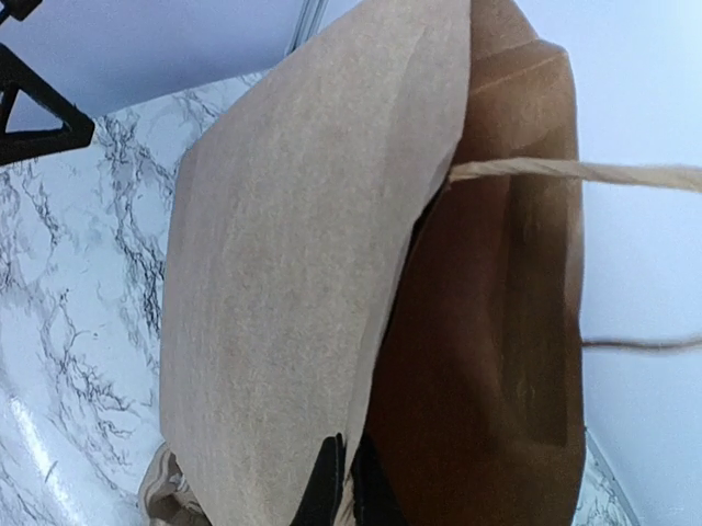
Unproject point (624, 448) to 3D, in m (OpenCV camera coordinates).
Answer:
(0.457, 0.305, 0.440)

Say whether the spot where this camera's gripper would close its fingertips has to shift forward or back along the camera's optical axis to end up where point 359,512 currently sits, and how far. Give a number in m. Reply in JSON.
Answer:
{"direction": "back", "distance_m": 0.033}

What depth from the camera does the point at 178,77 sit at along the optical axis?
55.3 centimetres

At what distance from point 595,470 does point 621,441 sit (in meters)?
0.06

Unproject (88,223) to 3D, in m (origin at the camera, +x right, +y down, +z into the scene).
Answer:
(-0.303, -0.044, 0.380)

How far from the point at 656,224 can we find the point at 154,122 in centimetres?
66.5

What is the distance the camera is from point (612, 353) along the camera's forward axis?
0.42 m

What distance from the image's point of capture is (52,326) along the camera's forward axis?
0.32 m

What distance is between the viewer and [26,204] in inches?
14.08

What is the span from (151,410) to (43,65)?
18.71 inches

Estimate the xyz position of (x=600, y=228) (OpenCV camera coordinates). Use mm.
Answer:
(314, -39, 386)

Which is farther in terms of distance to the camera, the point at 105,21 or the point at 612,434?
the point at 612,434

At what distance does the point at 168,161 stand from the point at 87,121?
0.30 m

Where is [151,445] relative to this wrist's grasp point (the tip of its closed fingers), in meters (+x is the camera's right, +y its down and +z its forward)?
(-0.185, 0.127, 0.210)

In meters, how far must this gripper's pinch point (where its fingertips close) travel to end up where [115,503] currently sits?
0.33

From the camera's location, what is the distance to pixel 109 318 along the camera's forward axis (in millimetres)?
345

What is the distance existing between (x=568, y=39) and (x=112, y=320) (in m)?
0.58

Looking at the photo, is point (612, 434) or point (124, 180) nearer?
point (124, 180)

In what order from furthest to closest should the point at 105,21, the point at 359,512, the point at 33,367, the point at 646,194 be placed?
the point at 105,21, the point at 646,194, the point at 33,367, the point at 359,512

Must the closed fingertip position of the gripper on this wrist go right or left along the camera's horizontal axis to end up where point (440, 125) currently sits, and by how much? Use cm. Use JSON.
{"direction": "right", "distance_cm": 2.3}

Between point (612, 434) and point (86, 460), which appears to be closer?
point (86, 460)

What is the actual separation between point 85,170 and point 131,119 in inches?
4.27

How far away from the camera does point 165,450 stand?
0.30 meters

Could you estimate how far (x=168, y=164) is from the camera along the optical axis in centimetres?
45.4

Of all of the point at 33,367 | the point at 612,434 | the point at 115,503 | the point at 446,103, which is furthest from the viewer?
the point at 612,434

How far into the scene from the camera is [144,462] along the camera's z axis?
29.3 cm

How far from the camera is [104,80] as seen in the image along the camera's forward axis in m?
0.46
